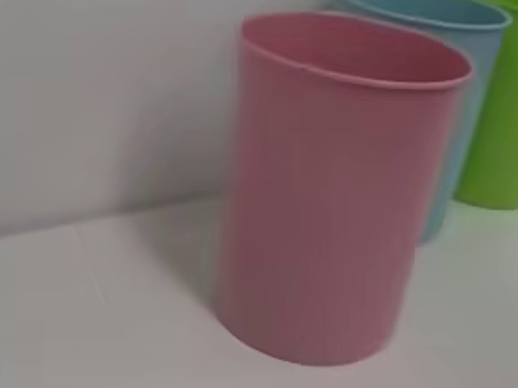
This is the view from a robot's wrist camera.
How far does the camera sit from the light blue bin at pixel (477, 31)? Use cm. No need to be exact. Close to 58 centimetres.
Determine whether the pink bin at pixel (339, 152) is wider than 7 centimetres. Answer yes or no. Yes
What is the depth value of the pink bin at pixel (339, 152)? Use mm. Estimated at 430 millimetres.
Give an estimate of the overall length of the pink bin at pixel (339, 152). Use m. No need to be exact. close to 0.27 metres
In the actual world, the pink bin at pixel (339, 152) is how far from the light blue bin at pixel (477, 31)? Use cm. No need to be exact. They're about 23 centimetres apart.
